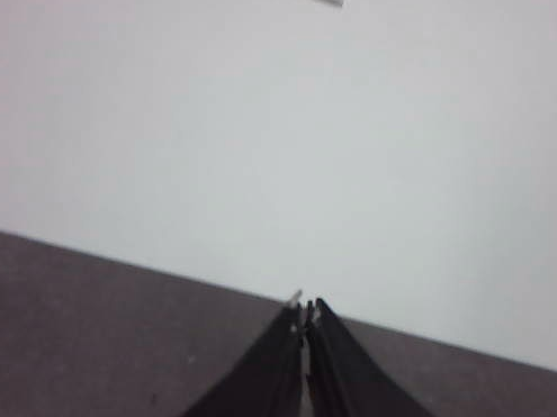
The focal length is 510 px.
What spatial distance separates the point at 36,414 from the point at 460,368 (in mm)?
603

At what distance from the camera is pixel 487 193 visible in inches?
30.98

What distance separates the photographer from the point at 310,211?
2.586ft

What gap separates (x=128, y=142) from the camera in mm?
748

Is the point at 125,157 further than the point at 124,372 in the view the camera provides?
Yes

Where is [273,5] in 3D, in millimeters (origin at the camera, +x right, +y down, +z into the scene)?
(-6, -280, 696)

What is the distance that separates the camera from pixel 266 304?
0.811 meters

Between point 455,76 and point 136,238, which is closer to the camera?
point 455,76

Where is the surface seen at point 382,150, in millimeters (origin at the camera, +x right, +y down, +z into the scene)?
(156, -88, 762)

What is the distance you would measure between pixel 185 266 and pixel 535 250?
566 millimetres

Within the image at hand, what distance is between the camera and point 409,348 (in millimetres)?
813

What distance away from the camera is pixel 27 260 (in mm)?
731

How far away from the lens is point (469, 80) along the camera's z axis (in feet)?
2.404

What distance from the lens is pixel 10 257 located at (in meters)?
0.725

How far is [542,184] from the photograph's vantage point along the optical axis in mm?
785

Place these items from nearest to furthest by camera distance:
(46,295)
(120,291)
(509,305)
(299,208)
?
1. (46,295)
2. (120,291)
3. (299,208)
4. (509,305)

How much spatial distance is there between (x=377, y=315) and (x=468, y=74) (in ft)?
1.345

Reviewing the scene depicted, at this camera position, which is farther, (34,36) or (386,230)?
(386,230)

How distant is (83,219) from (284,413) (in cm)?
75.3

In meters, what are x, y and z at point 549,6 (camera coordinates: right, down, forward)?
(0.385, -0.288, 0.702)

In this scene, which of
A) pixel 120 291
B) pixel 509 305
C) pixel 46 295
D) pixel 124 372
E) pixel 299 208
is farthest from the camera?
pixel 509 305

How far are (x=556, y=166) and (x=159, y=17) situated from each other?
630 mm

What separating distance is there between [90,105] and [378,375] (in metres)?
0.724
